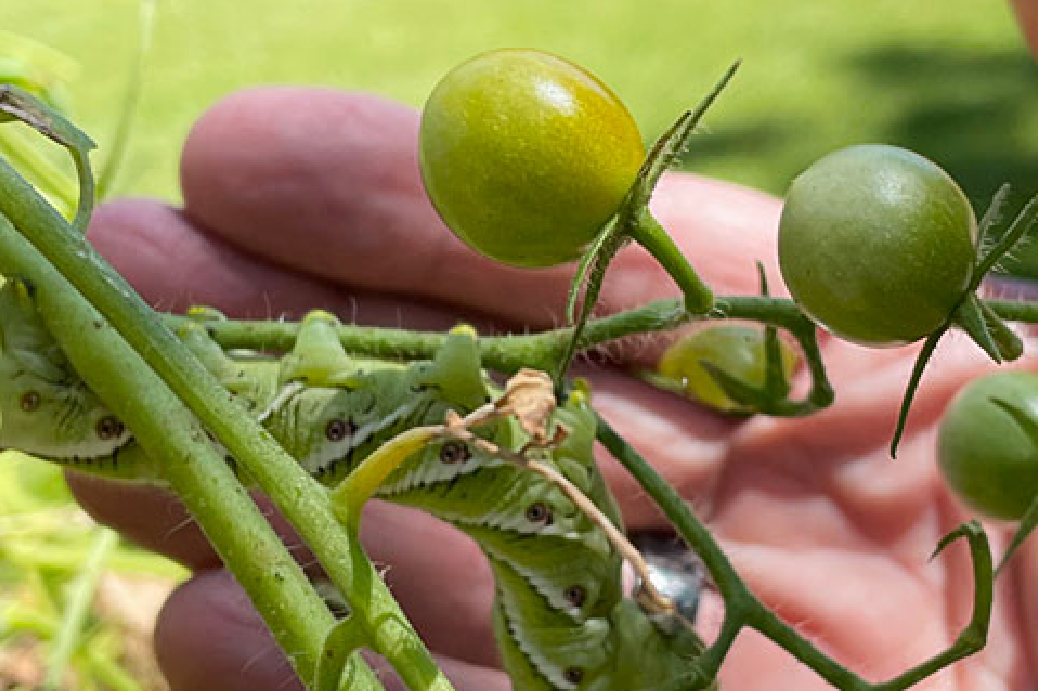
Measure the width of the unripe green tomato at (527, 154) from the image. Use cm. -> 2.0 cm.
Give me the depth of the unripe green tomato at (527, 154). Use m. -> 0.197 m.
